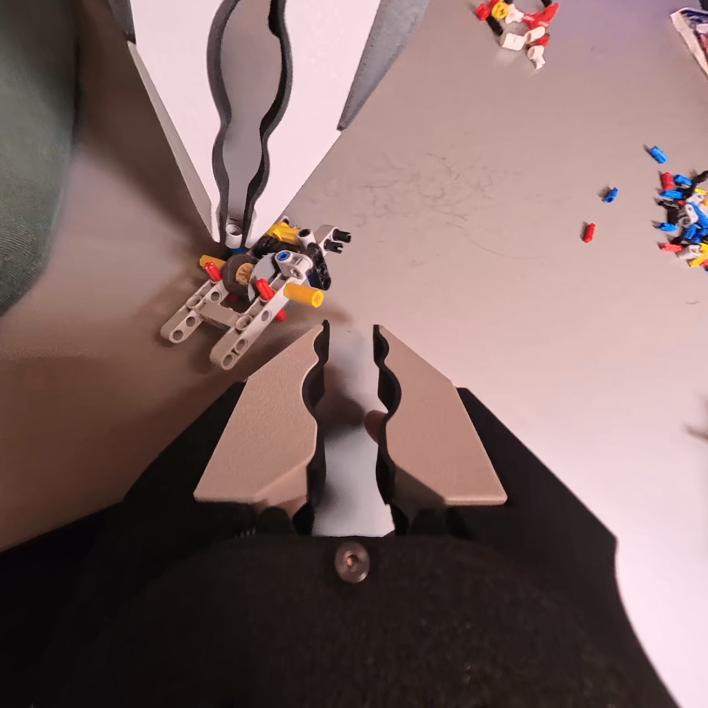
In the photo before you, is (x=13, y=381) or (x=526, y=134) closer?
(x=13, y=381)

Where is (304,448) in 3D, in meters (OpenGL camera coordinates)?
(-0.012, -0.023, -0.074)

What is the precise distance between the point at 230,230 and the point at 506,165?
20.2 centimetres

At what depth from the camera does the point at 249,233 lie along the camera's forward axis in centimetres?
13.3

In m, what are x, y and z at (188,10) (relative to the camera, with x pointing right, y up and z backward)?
(-0.044, 0.092, -0.079)

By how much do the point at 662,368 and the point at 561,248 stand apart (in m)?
0.107

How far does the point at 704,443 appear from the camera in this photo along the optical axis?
0.197 metres

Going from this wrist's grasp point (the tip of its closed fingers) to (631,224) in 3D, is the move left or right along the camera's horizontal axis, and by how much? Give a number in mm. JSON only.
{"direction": "right", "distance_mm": 214}

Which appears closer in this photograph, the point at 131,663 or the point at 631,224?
the point at 131,663

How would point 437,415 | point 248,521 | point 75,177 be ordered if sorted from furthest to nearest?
point 75,177 → point 437,415 → point 248,521

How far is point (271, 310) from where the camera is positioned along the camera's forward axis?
5.04 inches

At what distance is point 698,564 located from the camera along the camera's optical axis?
176 millimetres

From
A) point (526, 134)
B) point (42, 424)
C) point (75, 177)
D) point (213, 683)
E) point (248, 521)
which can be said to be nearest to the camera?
point (213, 683)

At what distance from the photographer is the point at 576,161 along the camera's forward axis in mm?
232

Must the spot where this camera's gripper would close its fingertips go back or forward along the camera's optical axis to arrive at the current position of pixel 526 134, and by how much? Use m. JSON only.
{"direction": "forward", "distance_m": 0.075}

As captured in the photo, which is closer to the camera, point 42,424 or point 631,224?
point 42,424

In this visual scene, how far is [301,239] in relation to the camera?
0.132 meters

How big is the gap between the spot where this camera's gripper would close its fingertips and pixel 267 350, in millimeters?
46

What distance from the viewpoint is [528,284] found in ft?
0.647

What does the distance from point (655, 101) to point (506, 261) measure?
251mm

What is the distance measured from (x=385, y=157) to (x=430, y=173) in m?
0.032

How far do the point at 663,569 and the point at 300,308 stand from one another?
0.839ft

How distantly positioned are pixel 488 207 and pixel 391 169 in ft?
0.235

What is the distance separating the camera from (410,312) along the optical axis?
0.576ft

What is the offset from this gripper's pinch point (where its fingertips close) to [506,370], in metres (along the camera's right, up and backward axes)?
(0.092, -0.025, -0.027)

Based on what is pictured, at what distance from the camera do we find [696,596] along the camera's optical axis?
0.172 m

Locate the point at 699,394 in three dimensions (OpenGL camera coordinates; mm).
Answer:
(239, -28, -206)
